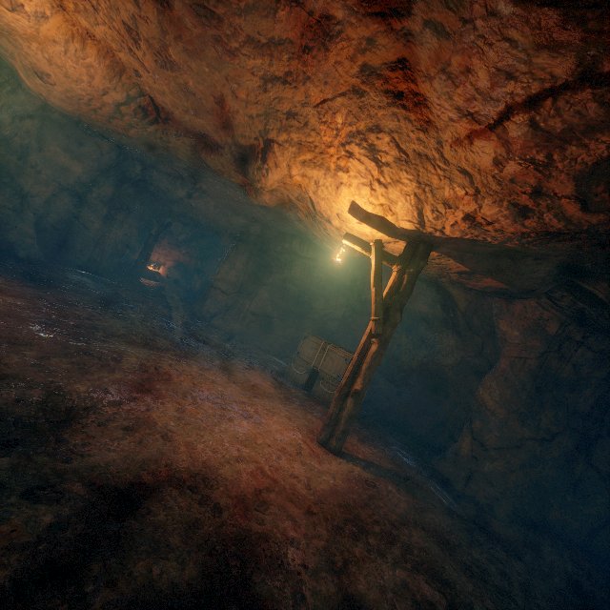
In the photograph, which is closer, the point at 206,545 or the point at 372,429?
the point at 206,545

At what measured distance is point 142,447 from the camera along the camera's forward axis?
3.74 metres

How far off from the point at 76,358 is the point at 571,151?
271 inches

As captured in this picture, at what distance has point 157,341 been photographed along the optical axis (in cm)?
766

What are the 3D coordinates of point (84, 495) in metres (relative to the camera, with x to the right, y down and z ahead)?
(-2.01, 1.73, 2.78)

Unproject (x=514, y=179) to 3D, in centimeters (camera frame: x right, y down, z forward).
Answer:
(241, -145, 352)

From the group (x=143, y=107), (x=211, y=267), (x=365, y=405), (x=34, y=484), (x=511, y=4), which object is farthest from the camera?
(x=211, y=267)

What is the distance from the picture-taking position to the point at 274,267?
14.6 metres

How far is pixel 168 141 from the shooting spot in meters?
7.96

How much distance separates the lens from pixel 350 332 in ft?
46.8

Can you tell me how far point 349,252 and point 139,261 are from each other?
1380 cm

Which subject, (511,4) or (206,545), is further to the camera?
(206,545)

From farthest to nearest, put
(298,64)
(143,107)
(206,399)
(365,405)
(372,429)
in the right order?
(365,405) → (372,429) → (143,107) → (206,399) → (298,64)

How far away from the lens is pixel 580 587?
16.6 feet

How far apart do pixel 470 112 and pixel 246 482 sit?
5067 millimetres

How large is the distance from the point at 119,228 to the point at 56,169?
151 inches

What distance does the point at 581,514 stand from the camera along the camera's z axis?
7.52 m

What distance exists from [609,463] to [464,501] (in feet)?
14.0

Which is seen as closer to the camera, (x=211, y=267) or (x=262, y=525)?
(x=262, y=525)

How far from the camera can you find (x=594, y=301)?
620 cm

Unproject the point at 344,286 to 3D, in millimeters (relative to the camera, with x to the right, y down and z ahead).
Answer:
(1774, -834, 13680)

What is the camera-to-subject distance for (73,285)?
9.72 m

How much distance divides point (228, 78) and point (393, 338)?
33.7ft
